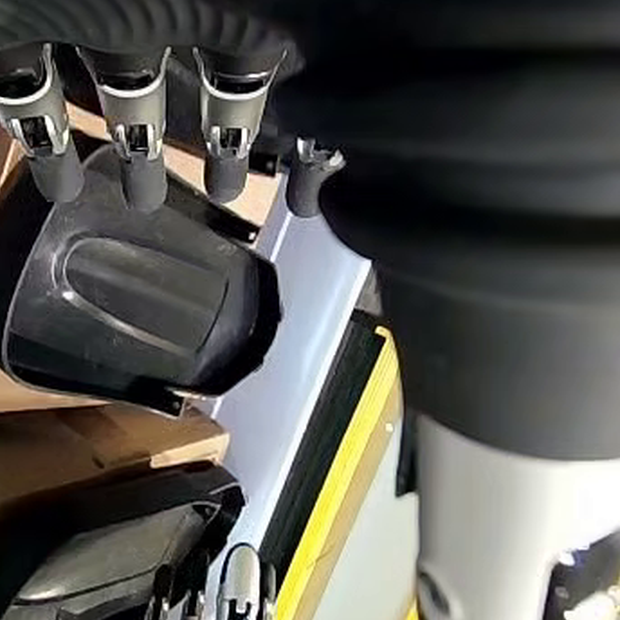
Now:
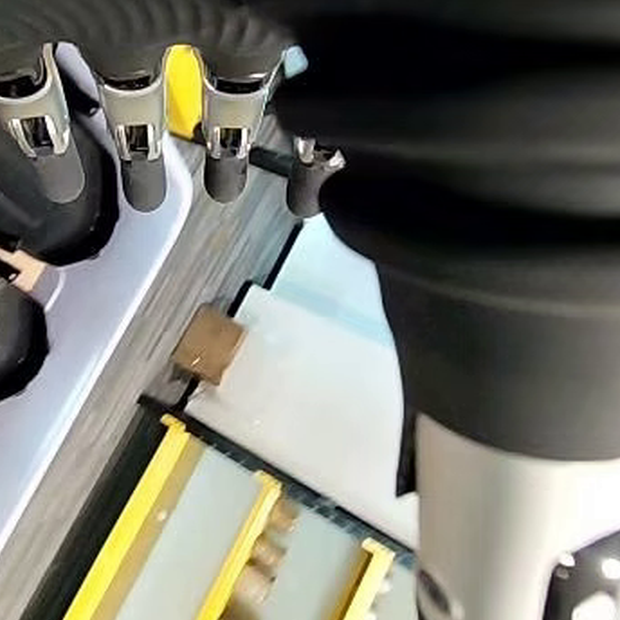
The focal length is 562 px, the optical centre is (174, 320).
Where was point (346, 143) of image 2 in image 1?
on the gripper
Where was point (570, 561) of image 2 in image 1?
on the gripper
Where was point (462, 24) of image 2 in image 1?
on the gripper
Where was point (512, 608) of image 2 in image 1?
on the gripper
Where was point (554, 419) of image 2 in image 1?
on the gripper
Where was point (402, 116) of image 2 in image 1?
on the gripper
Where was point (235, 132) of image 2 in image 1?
on the gripper
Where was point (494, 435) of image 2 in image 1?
on the gripper
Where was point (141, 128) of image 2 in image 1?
on the gripper
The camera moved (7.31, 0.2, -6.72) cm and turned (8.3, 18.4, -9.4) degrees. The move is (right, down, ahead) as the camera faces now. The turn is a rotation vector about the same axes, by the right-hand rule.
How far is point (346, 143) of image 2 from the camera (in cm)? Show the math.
Match in image 1: it moves with the camera, so can't triangulate
Estimated depth: about 6.0 cm
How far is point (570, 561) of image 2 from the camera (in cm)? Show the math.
Match in image 1: it moves with the camera, so can't triangulate
Estimated depth: about 6.2 cm
